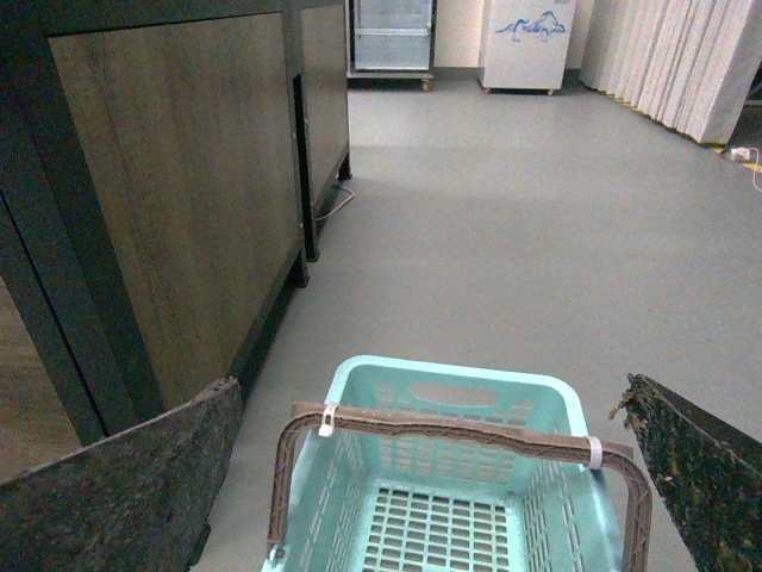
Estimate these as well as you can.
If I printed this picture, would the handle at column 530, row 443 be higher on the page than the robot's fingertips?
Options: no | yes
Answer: no
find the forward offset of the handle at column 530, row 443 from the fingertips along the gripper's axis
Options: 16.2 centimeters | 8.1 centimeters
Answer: 16.2 centimeters
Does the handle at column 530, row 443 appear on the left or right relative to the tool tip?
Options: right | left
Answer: right
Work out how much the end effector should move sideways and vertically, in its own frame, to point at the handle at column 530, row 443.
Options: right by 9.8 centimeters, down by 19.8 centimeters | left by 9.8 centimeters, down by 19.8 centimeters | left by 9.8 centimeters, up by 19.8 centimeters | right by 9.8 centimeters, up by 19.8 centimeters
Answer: right by 9.8 centimeters, down by 19.8 centimeters
